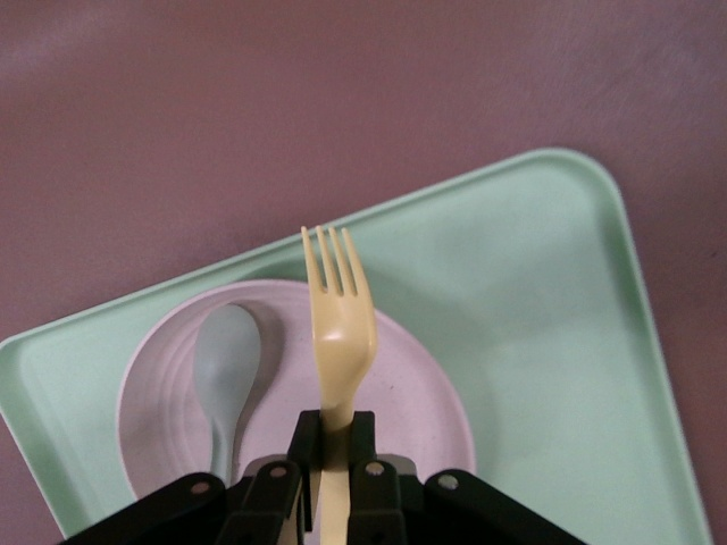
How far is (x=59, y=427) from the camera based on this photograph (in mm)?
286

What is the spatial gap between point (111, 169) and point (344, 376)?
0.634ft

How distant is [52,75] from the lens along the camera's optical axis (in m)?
0.241

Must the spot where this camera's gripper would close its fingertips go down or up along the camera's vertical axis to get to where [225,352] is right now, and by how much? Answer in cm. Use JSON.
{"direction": "up", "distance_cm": 2.0}

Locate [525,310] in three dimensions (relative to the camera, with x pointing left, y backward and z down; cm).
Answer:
(-8.1, -22.4, 1.9)

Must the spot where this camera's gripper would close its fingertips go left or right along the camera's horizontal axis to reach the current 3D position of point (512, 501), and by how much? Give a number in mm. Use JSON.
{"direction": "right", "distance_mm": 45}

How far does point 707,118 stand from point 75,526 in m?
0.438

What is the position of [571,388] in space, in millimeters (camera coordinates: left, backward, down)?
(-108, -229, 60)

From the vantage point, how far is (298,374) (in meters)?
0.246

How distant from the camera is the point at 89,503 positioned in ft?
0.970

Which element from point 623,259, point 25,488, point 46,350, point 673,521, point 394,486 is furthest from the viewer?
point 25,488

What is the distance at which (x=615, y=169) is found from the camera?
20.8 cm

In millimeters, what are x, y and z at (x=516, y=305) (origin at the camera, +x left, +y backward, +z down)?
(-77, -225, 16)

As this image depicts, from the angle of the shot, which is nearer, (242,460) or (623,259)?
(623,259)

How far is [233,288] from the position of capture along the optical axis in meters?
0.219

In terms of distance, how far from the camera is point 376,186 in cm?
22.6

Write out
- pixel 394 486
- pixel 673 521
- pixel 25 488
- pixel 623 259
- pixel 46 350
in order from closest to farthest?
pixel 394 486 < pixel 623 259 < pixel 673 521 < pixel 46 350 < pixel 25 488

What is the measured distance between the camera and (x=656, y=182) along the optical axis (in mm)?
206

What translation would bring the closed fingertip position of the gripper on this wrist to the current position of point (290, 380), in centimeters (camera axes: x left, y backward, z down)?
(3.2, -8.3, 0.0)

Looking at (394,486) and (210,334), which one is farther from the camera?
(210,334)

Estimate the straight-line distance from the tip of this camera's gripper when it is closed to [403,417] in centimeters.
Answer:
8.7

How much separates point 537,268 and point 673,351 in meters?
0.081

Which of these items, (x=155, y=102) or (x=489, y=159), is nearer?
(x=489, y=159)

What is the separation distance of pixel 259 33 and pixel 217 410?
7.73 inches

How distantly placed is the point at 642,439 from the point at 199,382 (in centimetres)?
23.4

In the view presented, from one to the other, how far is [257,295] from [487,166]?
134mm

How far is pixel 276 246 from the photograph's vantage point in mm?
233
